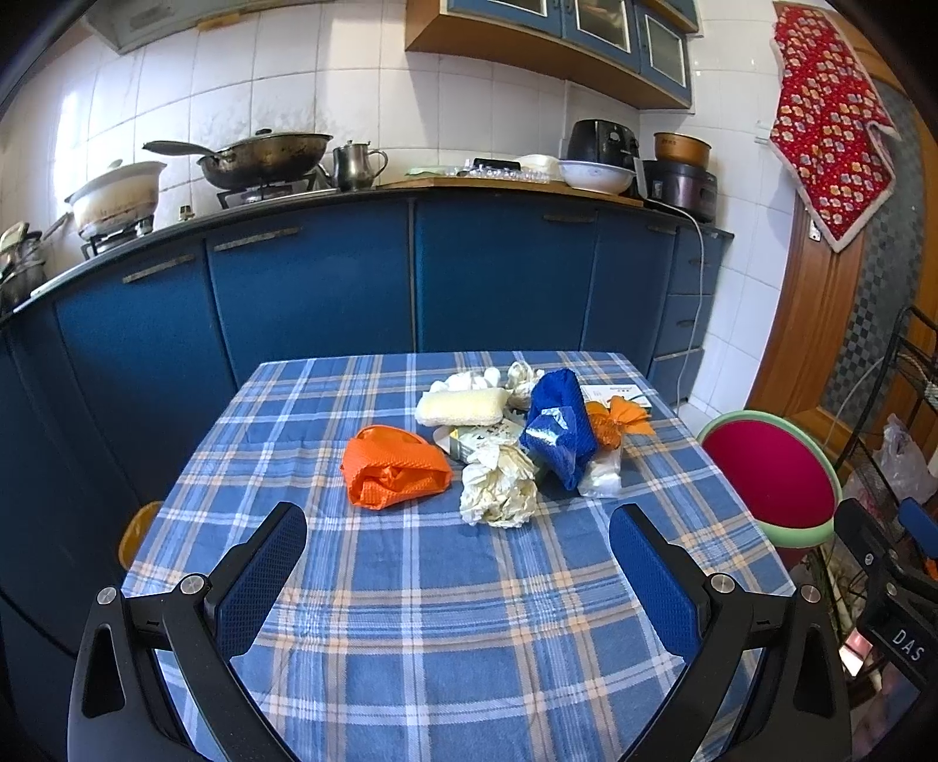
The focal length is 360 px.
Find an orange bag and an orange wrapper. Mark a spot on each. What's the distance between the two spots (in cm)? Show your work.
Orange bag: pixel (394, 466), depth: about 27.6 cm
Orange wrapper: pixel (616, 419), depth: about 29.7 cm
Difference across the image: about 19.1 cm
Depth difference = 29.7 - 27.6 = 2.1 cm
Straight-line distance = sqrt(difference across the image^2 + depth difference^2) = sqrt(19.1^2 + 2.1^2) = 19.2 cm
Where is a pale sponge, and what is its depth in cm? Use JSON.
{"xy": [464, 406], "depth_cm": 32.1}
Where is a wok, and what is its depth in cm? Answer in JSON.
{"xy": [264, 156], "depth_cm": 53.2}
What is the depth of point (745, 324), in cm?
108.1
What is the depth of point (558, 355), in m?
0.52
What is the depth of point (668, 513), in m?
0.27
